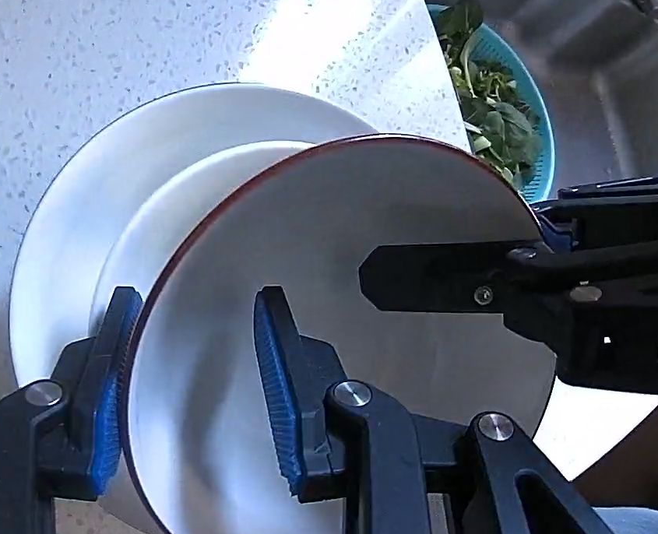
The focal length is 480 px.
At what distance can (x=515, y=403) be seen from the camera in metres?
0.146

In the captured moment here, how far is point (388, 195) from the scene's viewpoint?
0.136 metres

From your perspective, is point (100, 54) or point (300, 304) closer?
point (300, 304)

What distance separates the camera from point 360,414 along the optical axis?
0.083 m

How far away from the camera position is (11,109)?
0.581 ft

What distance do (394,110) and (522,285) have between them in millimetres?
185

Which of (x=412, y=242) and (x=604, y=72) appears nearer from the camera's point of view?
(x=412, y=242)

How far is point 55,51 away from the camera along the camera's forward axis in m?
0.189

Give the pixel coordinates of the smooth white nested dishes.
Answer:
(90, 219)

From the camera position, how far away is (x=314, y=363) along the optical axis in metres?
0.098

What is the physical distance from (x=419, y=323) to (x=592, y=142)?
0.815 metres

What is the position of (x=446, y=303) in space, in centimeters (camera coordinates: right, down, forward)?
(3.5, 1.1, 13.9)

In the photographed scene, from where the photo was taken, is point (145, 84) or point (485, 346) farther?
point (145, 84)

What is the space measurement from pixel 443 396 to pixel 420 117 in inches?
7.45

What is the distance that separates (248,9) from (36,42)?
12.0cm

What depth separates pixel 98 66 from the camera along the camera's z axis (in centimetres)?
20.0

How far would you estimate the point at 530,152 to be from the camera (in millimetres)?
595

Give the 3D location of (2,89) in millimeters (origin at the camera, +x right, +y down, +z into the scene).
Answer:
(-150, -80, 175)
